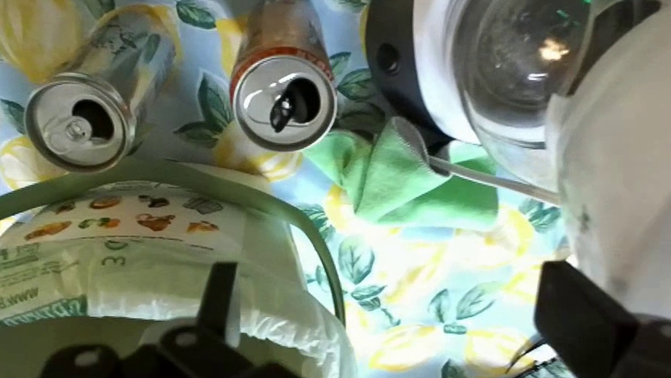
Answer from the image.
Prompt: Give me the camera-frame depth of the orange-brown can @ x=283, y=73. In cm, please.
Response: Around 28.6 centimetres

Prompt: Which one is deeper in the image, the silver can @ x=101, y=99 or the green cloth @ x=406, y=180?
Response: The green cloth

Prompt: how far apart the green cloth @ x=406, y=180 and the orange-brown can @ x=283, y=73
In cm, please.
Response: Around 18.1 centimetres

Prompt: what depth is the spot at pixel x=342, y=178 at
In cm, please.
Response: Around 47.6 centimetres

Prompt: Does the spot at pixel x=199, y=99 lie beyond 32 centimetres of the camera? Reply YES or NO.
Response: YES

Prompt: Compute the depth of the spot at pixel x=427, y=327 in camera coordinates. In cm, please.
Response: Around 59.0 centimetres

